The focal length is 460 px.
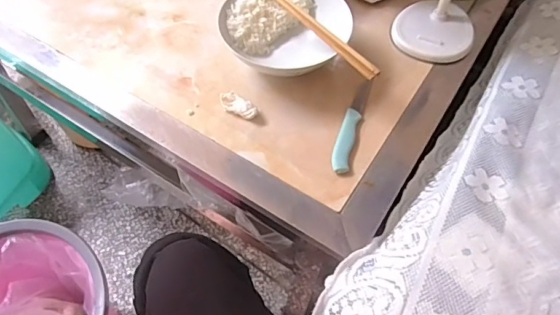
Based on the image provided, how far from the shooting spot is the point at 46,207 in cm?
102.3

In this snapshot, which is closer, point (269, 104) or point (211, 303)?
point (211, 303)

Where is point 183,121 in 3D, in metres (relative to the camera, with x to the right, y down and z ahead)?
(-0.112, -0.041, 0.523)

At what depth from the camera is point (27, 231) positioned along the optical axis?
2.228ft

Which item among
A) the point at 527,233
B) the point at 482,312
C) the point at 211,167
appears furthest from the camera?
the point at 211,167

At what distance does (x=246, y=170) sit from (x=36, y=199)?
76.2 cm

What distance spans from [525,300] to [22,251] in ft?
2.173

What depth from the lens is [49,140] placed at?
1.127 meters

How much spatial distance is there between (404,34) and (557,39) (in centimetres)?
18.6

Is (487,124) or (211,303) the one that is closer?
(211,303)

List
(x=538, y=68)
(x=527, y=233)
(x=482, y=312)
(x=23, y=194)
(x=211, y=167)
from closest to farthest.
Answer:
(x=482, y=312)
(x=527, y=233)
(x=211, y=167)
(x=538, y=68)
(x=23, y=194)

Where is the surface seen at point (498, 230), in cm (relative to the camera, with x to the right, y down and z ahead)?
(19.7, 6.6, 43.5)

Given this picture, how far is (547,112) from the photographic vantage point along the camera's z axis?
0.542 metres

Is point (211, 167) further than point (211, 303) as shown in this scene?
Yes

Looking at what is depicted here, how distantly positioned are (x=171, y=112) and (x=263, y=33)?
0.149 metres

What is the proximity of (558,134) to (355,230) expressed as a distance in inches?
10.07

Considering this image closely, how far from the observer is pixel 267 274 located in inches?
38.13

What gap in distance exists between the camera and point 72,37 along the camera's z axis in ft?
1.939

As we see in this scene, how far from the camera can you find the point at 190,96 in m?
0.544

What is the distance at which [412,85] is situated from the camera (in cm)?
56.8

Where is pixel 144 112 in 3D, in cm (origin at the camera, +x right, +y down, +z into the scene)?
(-16.1, -5.3, 53.0)

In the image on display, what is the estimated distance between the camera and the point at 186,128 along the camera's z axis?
51.8cm

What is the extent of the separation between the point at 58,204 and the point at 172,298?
723 millimetres
